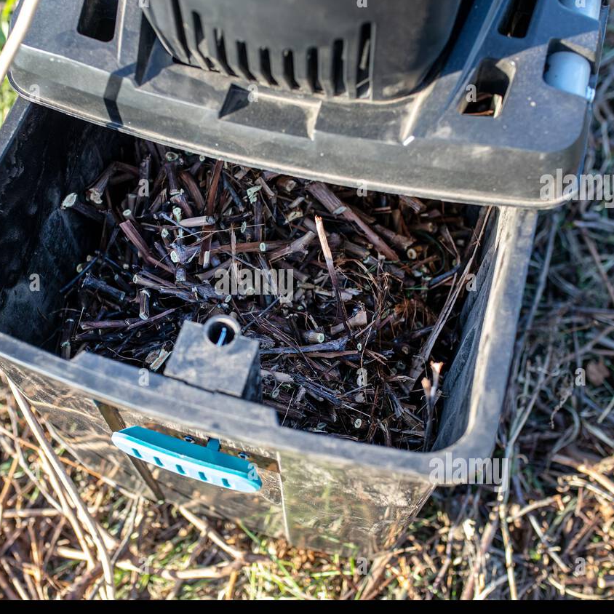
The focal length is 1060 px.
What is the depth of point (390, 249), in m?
0.873
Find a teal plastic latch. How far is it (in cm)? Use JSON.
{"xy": [190, 457], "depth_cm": 71.1}
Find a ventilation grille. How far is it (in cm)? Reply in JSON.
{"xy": [276, 62], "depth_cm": 68.4}
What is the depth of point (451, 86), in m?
0.706
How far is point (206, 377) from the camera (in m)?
0.667
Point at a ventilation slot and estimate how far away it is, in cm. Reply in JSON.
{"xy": [364, 61], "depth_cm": 68.2}
